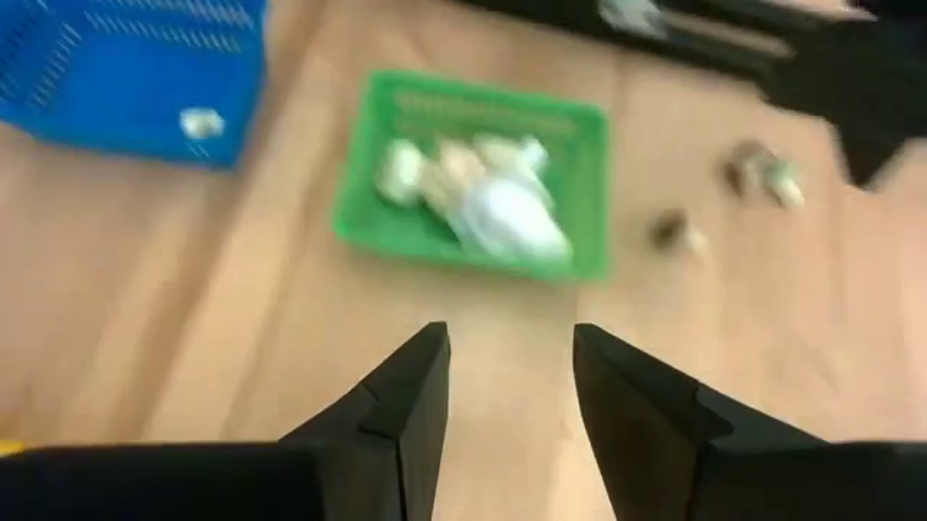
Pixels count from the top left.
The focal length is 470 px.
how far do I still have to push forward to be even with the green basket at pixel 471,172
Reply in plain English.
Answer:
Along where the gripper points, the separation between its tips and the green basket at pixel 471,172 is 17.4 cm.
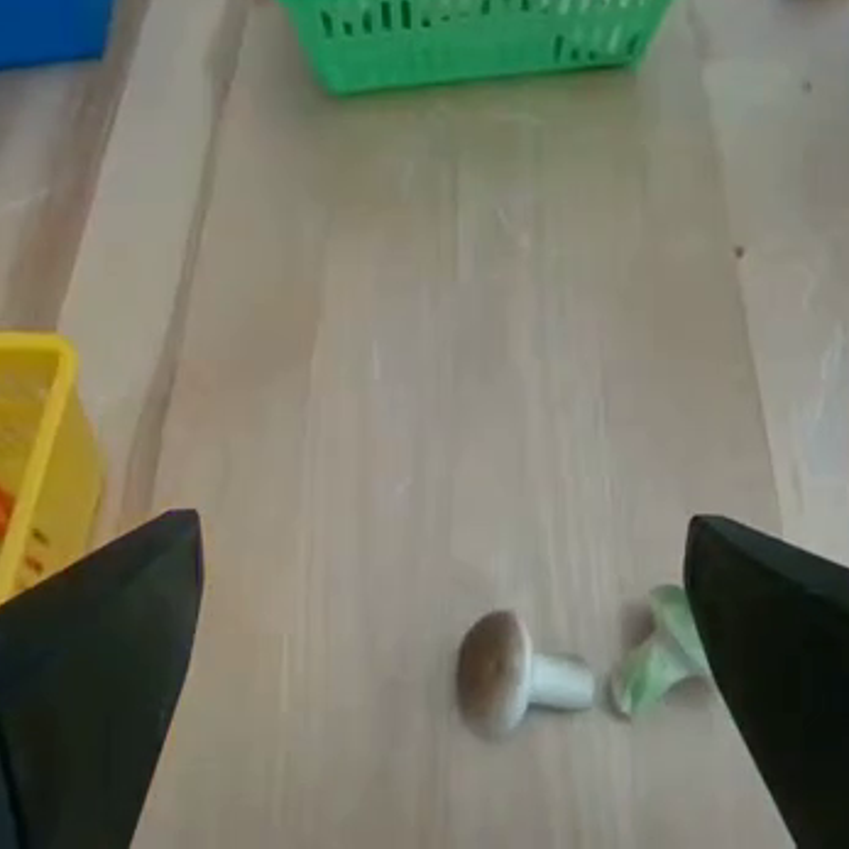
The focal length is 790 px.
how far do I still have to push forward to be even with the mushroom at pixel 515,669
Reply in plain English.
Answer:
Along where the gripper points, the separation between its tips and the mushroom at pixel 515,669 is 6.0 cm.
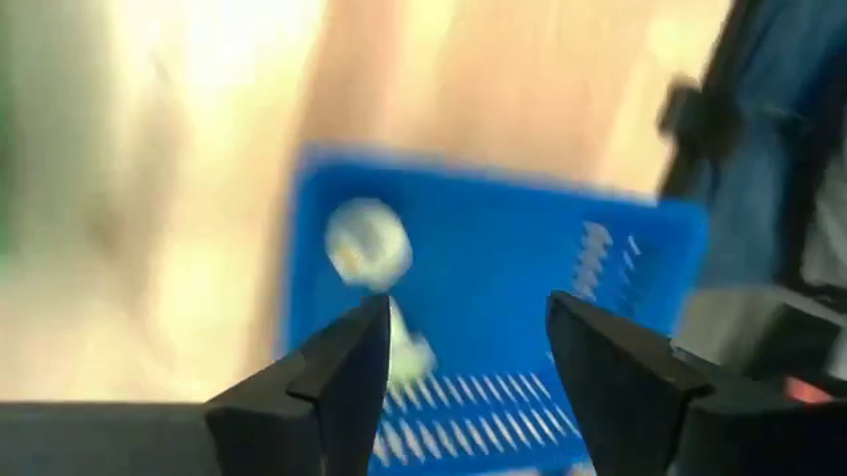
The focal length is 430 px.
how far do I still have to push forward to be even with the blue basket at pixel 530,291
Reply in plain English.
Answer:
Along where the gripper points, the separation between its tips and the blue basket at pixel 530,291 is 9.6 cm.
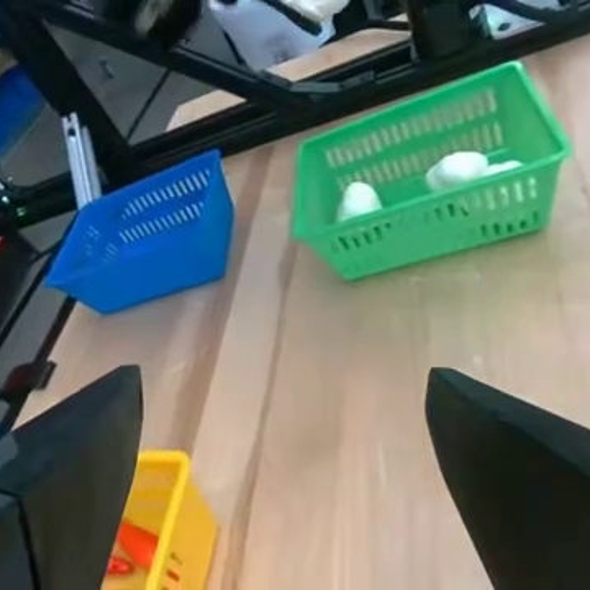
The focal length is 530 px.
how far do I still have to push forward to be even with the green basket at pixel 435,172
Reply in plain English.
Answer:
Along where the gripper points, the separation between its tips and the green basket at pixel 435,172 is 25.2 cm.
